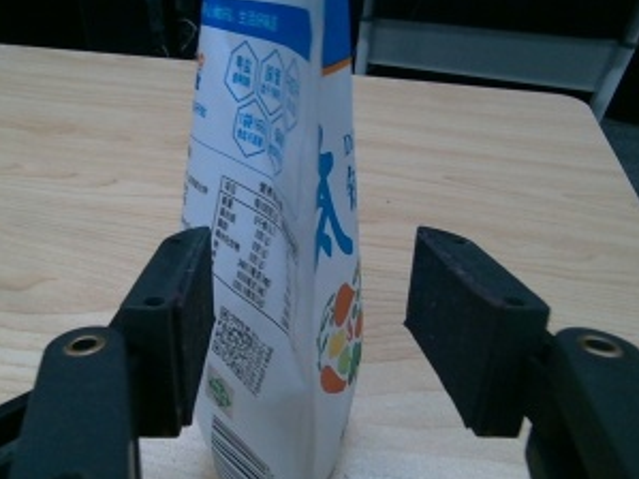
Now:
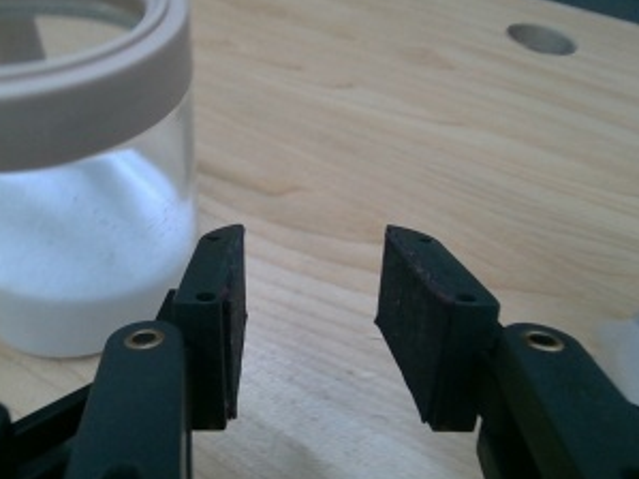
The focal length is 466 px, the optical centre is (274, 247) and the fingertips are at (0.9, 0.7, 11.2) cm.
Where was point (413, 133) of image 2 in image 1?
[158, 210]
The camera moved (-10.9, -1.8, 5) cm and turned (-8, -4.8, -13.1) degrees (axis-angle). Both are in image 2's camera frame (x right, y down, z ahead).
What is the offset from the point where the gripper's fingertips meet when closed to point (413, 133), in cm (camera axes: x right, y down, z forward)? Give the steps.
Same point in image 1: (158, 210)
Lens distortion: small
Corrected for the turn = (158, 210) rotated by (8, 4.8, 13.1) degrees = (215, 124)
Parallax in x = 215 - 413 = -198 px
Pixels from centre = 215 - 274 = -59 px
Depth = (focal length * move right - pixels from centre * move ahead) / parallax = (466 * (-10.9) - (-59) * 5) / (-198) = (-5079.4 - (-295)) / (-198) = -4784.4 / (-198) = 24.2 cm
Right of the camera = (x - centre x) * depth / focal length = (413 - 274) * 24.2 / 466 = 7.2 cm
Down from the camera = (y - centre y) * depth / focal length = (133 - 247) * 24.2 / 466 = -5.9 cm
From the fingertips = (right, down, depth) - fingertips = (7.2, -5.9, 24.2) - (0.9, 0.7, 11.2) = (6.3, -6.6, 13.0) cm
Is that point where the fingertips would close? no
